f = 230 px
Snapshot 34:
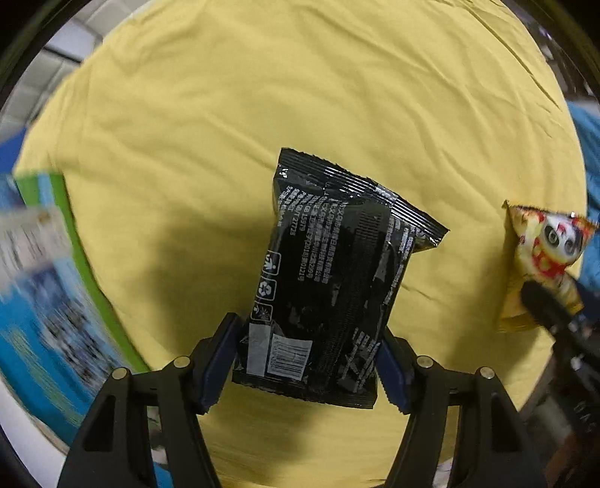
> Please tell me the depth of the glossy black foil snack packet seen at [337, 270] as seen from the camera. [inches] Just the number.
3.1
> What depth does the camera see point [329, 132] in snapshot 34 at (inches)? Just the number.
3.4
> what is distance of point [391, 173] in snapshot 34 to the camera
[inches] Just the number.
3.5
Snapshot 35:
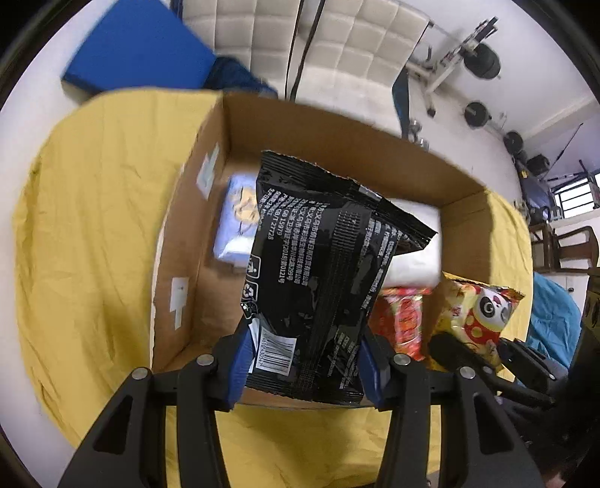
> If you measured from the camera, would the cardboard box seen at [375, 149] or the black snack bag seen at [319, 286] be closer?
black snack bag
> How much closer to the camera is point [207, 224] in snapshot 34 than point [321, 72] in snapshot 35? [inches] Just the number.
23.7
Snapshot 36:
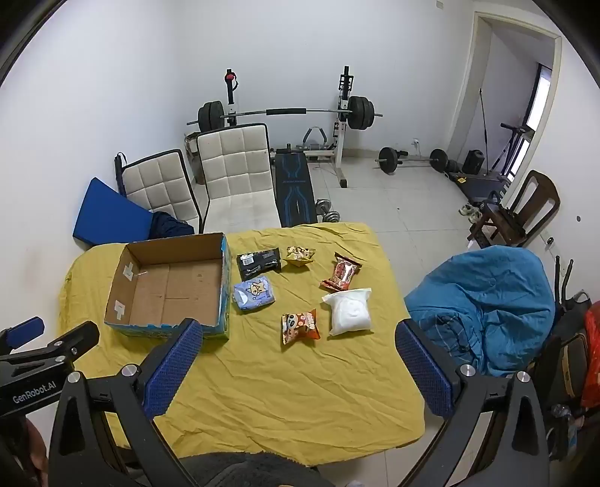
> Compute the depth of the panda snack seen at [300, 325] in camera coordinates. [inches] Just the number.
19.6
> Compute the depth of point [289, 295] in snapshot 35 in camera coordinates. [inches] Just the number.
3.8
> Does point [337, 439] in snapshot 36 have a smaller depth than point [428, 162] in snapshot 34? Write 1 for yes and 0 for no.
0
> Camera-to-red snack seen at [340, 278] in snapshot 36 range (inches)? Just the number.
23.5
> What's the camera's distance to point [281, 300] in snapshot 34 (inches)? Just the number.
3.3
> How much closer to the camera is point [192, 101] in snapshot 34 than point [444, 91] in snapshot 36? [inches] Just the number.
61.2
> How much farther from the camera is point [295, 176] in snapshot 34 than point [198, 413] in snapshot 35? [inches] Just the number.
1.5
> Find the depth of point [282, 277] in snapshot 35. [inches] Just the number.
3.7
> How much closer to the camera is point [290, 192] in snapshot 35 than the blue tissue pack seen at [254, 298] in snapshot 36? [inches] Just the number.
17.6
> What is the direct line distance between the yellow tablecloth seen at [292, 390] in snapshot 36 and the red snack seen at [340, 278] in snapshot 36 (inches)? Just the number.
12.0
